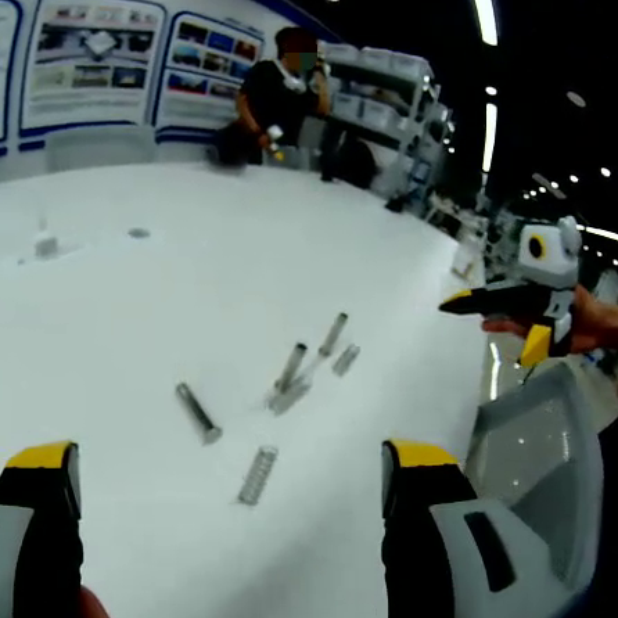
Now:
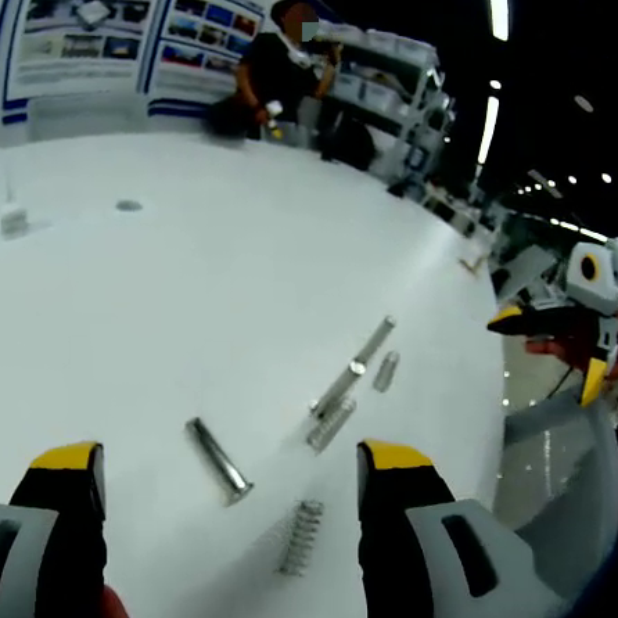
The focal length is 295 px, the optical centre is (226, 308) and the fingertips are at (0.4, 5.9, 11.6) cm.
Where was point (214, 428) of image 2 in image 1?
[197, 391]
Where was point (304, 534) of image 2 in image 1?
[260, 471]
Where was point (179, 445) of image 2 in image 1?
[171, 403]
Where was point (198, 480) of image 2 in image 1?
[182, 430]
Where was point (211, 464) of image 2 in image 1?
[193, 417]
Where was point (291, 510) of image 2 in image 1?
[252, 454]
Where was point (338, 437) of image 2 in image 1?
[297, 405]
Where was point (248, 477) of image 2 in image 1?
[220, 425]
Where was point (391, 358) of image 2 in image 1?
[352, 349]
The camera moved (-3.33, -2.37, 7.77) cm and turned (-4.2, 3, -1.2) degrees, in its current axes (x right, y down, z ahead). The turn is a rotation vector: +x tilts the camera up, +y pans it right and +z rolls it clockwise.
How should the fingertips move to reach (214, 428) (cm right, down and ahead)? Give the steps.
In image 1: (197, 391)
Lens distortion: too large to triangulate
Estimated depth ≈ 18.6 cm
Right of the camera ≈ -0.8 cm
Down from the camera ≈ 8.1 cm
Offset = (right, down, depth) - fingertips = (-0.8, 8.1, 18.6) - (0.4, 5.9, 11.6) = (-1.2, 2.2, 7.0) cm
Between the fingers? no
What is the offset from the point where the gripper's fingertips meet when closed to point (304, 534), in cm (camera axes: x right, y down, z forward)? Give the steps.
In image 1: (260, 471)
Lens distortion: too large to triangulate
Estimated depth ≈ 13.4 cm
Right of the camera ≈ 4.7 cm
Down from the camera ≈ 13.5 cm
Offset = (right, down, depth) - fingertips = (4.7, 13.5, 13.4) - (0.4, 5.9, 11.6) = (4.3, 7.6, 1.8) cm
Between the fingers? no
